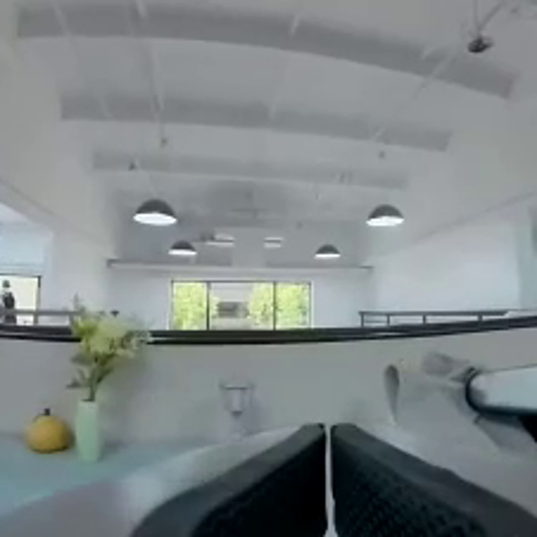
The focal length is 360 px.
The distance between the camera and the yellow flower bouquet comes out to 65.7 centimeters.
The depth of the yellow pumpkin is 60.5 centimeters.
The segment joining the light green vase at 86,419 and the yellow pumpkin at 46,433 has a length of 12.9 centimeters.
